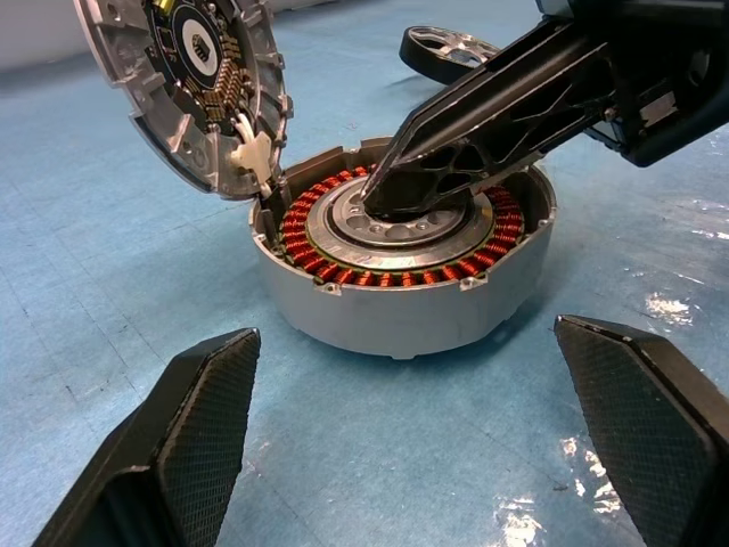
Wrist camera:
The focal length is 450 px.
What's the camera depth reading for pixel (x=436, y=244) in inches?
Answer:
5.2 in
Please compute the straight-line distance between pixel (x=75, y=403) and pixel (x=174, y=74). In inches, please.
Answer:
4.0 in
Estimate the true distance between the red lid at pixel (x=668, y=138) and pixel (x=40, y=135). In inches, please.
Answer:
I don't see a red lid.
Do you have the motor housing in sight?
Answer:
Yes
Give the pixel coordinates of the lid.
Answer:
(x=188, y=86)
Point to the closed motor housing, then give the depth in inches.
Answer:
I'd need a view that shows the closed motor housing, and this one doesn't.
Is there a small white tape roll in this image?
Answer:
No
